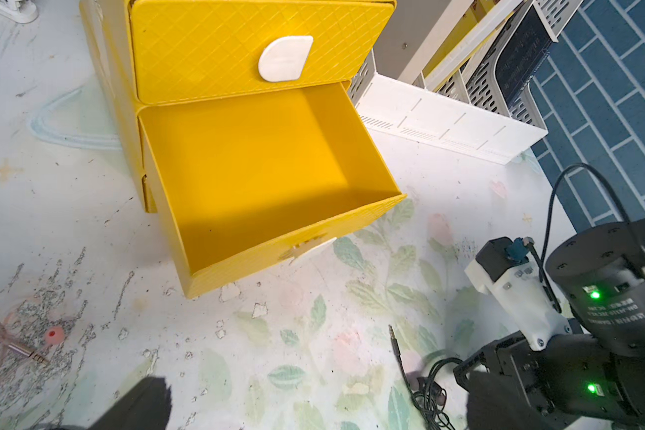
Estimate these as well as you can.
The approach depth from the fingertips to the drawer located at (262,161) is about 8.7 inches.
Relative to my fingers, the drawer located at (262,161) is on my left.
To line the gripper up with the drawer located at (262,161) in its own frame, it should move 1.9 inches left and 1.1 inches down.
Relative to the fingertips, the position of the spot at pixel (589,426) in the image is lower.
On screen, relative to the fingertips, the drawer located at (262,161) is higher.
